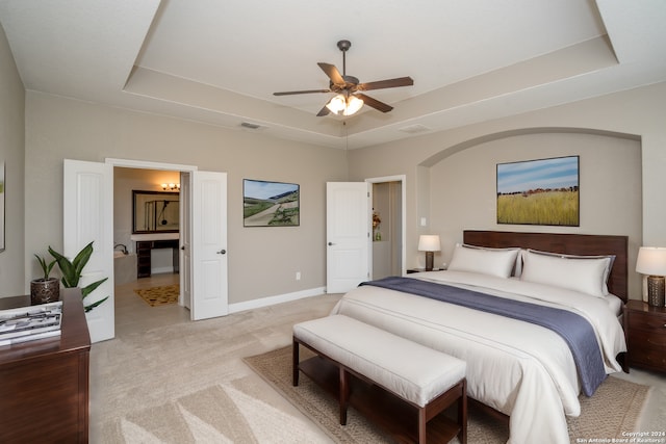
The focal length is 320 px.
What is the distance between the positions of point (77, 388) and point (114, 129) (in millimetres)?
3259

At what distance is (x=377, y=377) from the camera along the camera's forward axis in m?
1.94

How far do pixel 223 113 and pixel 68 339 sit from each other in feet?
10.2

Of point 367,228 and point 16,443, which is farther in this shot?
point 367,228

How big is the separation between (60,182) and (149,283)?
3662 mm

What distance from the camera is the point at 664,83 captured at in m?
2.97

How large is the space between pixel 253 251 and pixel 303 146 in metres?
1.93

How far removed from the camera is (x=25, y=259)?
319cm

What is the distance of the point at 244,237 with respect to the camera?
4.80 m

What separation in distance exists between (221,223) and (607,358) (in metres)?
4.27

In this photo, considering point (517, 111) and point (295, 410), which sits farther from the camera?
point (517, 111)

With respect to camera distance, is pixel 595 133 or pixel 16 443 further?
pixel 595 133

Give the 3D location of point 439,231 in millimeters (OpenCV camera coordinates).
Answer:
(1666, 146, 5051)

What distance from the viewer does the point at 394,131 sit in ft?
15.5

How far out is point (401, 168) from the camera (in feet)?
17.0

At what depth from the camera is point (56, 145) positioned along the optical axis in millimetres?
3385

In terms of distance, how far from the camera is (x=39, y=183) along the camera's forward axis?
3.29 m

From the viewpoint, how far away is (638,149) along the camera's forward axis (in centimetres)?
333

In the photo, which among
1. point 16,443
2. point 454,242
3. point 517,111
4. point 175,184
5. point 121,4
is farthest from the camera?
point 175,184

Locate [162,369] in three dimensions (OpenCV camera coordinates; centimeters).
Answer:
(-153, 133, 291)

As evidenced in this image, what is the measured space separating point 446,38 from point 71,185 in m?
3.96

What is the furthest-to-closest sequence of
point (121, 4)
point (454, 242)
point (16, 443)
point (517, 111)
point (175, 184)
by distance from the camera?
point (175, 184) → point (454, 242) → point (517, 111) → point (121, 4) → point (16, 443)

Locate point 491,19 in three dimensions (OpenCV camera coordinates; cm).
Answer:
(126, -161, 256)
